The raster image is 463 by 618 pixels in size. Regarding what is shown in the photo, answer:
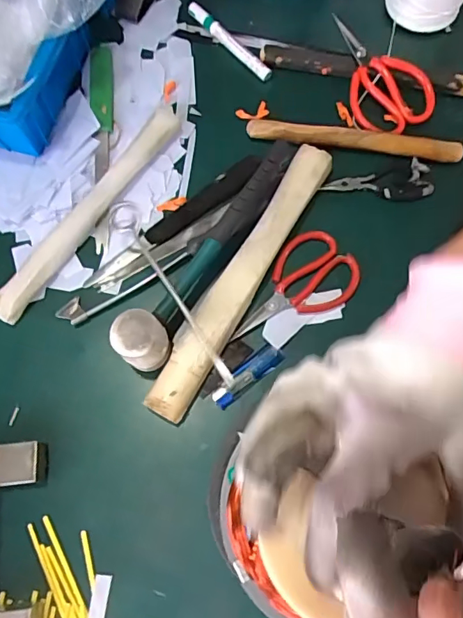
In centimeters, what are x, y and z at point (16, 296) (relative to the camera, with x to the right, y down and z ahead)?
(-22.7, -1.3, 50.1)

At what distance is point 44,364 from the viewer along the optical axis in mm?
494

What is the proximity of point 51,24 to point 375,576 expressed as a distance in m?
0.56

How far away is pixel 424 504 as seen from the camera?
9.39 inches

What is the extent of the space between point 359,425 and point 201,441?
0.929ft

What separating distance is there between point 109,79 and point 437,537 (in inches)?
23.61

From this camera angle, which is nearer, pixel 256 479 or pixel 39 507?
pixel 256 479

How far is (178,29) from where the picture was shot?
23.57 inches

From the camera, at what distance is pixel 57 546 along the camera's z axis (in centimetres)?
44.7

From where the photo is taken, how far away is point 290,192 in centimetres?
52.2

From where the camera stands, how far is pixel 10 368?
493 millimetres

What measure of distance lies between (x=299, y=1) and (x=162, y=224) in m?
0.34

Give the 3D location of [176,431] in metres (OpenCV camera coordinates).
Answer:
(-0.056, 0.124, 0.479)

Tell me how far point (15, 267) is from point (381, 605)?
0.50m

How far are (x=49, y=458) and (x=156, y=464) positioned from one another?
10.6 cm

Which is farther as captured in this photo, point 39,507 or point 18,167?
point 18,167

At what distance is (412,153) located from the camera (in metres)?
0.55

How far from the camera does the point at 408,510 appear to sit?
23.9 cm

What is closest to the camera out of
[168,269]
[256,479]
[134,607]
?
[256,479]

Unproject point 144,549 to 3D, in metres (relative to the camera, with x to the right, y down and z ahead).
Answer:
(-0.082, 0.227, 0.447)

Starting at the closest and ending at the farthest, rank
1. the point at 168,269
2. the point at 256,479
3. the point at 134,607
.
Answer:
the point at 256,479
the point at 134,607
the point at 168,269

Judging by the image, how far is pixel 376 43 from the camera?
2.121ft

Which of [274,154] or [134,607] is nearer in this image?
[134,607]
